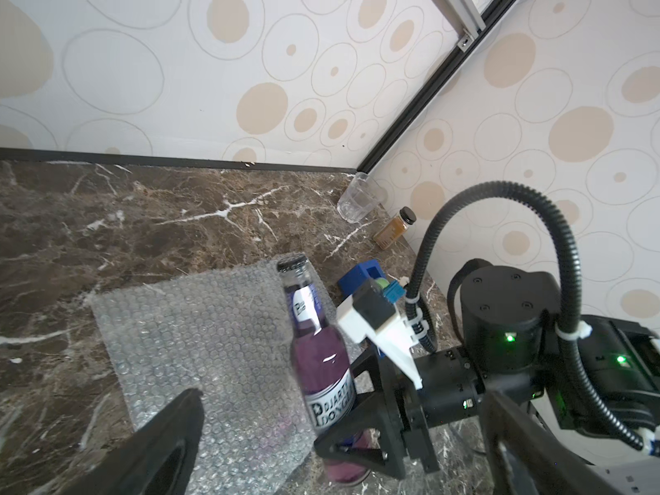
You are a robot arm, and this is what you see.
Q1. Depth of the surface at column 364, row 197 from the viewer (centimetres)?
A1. 63.3 centimetres

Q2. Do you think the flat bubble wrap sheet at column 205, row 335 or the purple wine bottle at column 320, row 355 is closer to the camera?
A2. the purple wine bottle

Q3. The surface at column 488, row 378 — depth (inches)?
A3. 8.7 inches

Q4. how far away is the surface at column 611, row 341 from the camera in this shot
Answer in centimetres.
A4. 20.8 centimetres

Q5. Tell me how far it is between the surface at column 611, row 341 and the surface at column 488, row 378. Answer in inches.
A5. 3.8 inches

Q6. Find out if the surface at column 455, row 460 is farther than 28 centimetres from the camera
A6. yes

